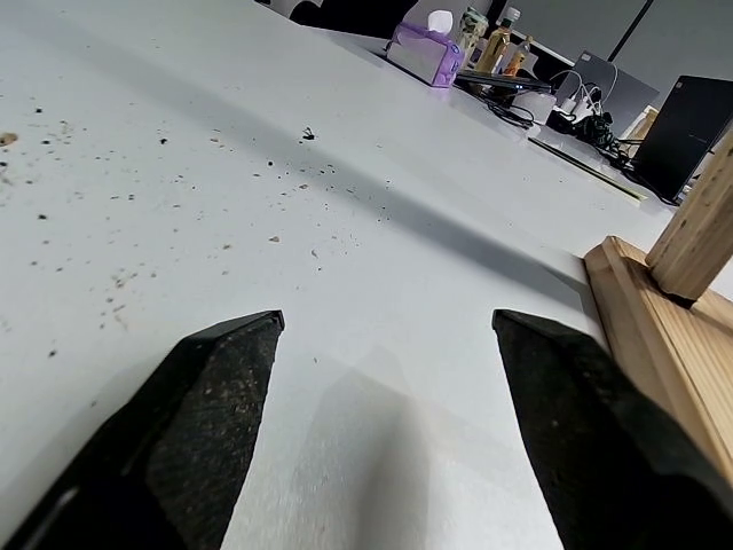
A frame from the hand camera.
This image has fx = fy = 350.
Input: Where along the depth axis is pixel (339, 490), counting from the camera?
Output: It's 8.4 cm away.
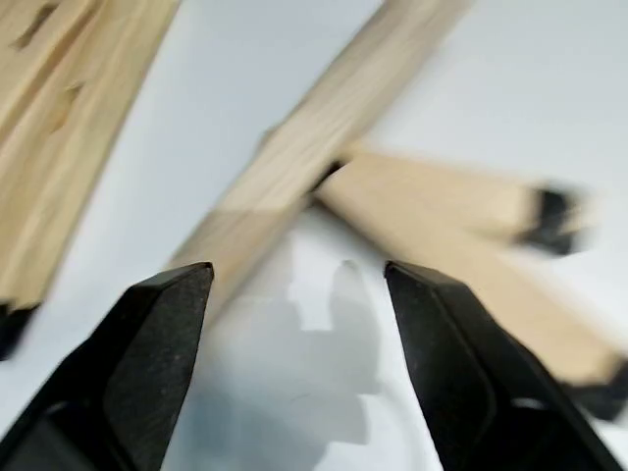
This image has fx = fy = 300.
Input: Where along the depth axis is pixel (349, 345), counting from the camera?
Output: It's 13.0 cm away.
